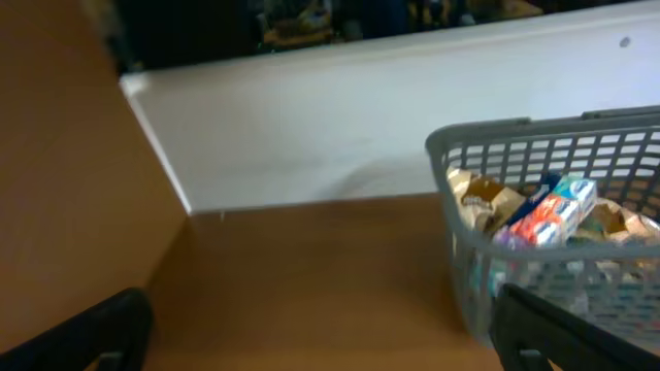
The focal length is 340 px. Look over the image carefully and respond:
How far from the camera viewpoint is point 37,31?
56.9 cm

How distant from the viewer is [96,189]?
65.1cm

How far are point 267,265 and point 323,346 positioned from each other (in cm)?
23.6

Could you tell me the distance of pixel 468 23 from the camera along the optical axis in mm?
697

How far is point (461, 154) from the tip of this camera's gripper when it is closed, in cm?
54.6

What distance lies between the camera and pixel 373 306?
628 mm

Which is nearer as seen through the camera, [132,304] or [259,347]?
[132,304]

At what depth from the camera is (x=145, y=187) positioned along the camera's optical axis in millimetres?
790

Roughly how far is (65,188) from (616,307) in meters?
0.86

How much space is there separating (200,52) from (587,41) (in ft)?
2.67

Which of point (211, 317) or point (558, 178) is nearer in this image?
point (558, 178)

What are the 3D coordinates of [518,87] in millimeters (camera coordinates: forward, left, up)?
(711, -401, 213)

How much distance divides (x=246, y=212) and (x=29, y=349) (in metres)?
0.87

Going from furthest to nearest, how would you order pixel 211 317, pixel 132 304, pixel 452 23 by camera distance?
pixel 452 23 > pixel 211 317 > pixel 132 304

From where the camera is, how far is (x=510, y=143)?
1.857ft

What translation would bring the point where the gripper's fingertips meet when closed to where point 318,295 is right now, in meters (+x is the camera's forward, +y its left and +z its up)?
(0.569, 0.024, -0.182)

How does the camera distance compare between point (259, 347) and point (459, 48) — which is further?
point (459, 48)

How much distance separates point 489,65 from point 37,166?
85.2cm

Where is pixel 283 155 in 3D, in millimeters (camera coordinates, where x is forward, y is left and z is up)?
(836, 119, 78)

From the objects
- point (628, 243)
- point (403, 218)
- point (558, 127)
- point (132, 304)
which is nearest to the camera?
point (132, 304)

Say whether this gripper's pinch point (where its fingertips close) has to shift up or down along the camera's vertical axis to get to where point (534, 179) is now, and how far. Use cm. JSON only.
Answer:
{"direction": "up", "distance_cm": 4.6}

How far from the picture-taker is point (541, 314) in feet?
0.25

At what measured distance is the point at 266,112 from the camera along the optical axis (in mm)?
775

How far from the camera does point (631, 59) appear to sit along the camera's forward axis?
66.6 cm

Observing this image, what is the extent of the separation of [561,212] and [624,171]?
0.19 m

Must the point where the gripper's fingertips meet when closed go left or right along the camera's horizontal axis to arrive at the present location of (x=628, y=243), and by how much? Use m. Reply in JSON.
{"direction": "right", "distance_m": 0.308}

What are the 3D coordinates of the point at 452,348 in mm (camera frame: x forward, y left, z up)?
(543, -198, -266)
